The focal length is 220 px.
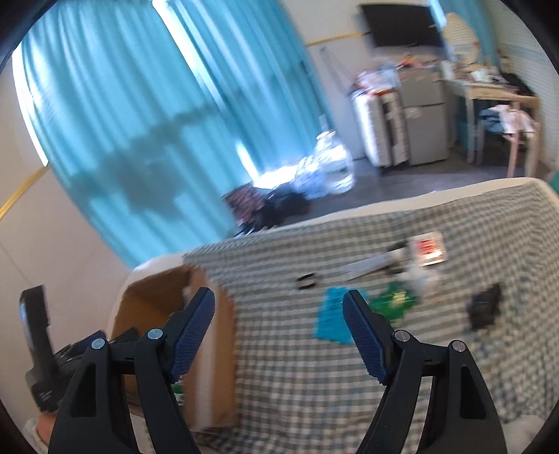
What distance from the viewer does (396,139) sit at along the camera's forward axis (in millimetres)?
1315

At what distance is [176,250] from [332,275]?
882mm

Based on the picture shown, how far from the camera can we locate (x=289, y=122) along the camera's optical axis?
1779 mm

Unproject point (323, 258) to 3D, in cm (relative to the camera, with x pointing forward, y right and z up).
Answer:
(41.7, 8.5, -4.9)

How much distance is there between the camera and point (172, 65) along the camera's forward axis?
1.110 m

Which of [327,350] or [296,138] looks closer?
[327,350]

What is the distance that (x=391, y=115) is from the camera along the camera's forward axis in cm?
119.3

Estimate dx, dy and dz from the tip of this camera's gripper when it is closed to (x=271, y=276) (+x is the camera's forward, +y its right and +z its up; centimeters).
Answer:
(30.5, -1.9, -5.1)

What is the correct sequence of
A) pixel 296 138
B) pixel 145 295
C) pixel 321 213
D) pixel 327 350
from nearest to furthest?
1. pixel 327 350
2. pixel 145 295
3. pixel 321 213
4. pixel 296 138

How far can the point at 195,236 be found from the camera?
3.642 feet

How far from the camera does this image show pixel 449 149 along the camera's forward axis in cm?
140.6

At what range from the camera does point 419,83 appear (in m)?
0.985

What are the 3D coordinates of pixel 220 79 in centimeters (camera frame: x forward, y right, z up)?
(151.1, -53.6, 138.6)

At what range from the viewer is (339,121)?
1.654 meters

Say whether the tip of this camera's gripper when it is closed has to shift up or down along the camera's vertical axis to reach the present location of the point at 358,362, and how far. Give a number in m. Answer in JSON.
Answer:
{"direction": "down", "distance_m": 0.154}

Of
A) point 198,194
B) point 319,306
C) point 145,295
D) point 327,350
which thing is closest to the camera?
point 327,350

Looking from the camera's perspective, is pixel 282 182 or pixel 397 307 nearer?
pixel 397 307

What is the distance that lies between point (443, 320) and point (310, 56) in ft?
6.177

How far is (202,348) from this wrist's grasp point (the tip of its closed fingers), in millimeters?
215

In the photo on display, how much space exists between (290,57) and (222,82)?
640 mm

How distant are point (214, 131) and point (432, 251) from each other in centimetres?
177.0

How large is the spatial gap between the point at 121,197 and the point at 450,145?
2.490 m

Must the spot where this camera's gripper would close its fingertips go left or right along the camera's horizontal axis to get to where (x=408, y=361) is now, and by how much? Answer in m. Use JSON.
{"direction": "right", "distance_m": 0.047}

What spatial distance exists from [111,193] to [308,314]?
891 mm

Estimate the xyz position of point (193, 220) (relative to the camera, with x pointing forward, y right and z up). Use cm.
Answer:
(112.3, -48.4, 7.0)

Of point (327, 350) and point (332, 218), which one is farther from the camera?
point (332, 218)

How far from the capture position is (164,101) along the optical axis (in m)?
1.062
